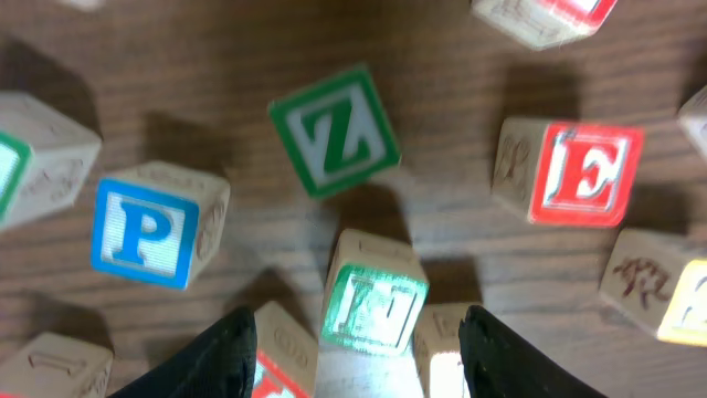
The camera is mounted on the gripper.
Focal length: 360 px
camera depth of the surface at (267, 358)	0.120 m
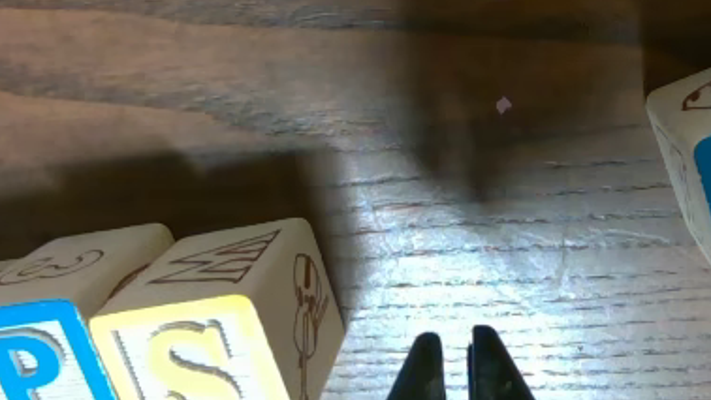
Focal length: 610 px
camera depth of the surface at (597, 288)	0.115 m
